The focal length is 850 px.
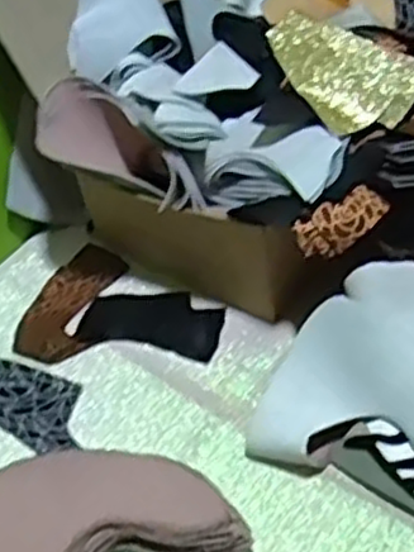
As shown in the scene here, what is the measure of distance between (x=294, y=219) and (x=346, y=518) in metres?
0.21

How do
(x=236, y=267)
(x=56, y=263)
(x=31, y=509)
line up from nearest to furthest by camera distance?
1. (x=31, y=509)
2. (x=236, y=267)
3. (x=56, y=263)

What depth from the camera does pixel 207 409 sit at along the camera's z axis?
0.66 metres

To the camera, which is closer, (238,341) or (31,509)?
(31,509)

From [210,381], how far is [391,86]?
0.865ft

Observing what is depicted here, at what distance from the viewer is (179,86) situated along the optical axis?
67.2cm

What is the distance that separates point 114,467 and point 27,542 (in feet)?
0.24

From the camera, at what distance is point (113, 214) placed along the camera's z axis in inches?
27.95

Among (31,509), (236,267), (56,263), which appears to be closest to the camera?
(31,509)

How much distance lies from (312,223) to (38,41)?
0.838ft

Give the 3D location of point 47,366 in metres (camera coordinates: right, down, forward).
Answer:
(-0.127, 0.072, 0.695)

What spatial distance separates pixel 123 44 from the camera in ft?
2.25

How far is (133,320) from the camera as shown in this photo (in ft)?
2.34

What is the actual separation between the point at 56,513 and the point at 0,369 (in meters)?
0.16

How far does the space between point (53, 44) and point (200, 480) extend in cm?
34.9

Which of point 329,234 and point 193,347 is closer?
point 329,234

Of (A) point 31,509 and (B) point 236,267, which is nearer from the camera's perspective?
(A) point 31,509

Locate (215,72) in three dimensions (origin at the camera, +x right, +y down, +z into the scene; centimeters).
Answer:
(0.7, -16.1, 67.4)

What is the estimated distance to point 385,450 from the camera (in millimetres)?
584

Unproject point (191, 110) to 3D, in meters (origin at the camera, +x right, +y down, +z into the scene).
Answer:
(-0.011, -0.126, 0.649)

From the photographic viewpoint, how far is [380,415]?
586mm

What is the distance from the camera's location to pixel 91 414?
26.18 inches

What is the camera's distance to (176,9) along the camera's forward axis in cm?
74.5
